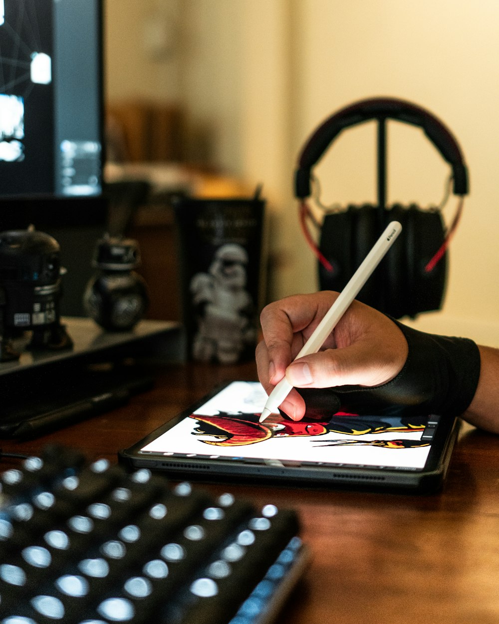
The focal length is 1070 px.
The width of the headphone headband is 13.7 centimetres.
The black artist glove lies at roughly 78.2 centimetres from the camera.
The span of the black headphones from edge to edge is 14.8 centimetres.
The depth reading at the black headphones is 99.8 centimetres.
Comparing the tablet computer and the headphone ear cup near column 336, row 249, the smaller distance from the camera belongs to the tablet computer.
